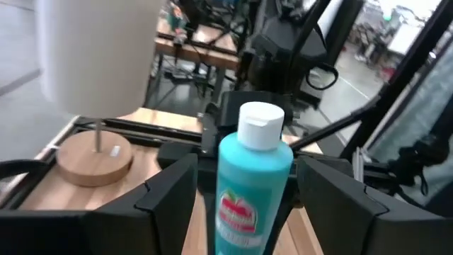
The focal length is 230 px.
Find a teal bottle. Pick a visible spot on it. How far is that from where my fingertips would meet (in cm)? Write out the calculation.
Where the fingertips would meet: pixel (249, 169), depth: about 11.0 cm
Teal bottle: pixel (253, 185), depth: about 13.1 cm
Forward = object depth - fingertip depth = 13.1 - 11.0 = 2.1 cm
Right of the fingertips: about 0.5 cm
Down from the fingertips: about 1.3 cm
Total distance = sqrt(forward^2 + right^2 + down^2) = sqrt(2.1^2 + 0.5^2 + 1.3^2) = 2.5 cm
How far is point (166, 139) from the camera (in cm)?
62.0
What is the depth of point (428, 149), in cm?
68.4
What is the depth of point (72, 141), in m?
0.484
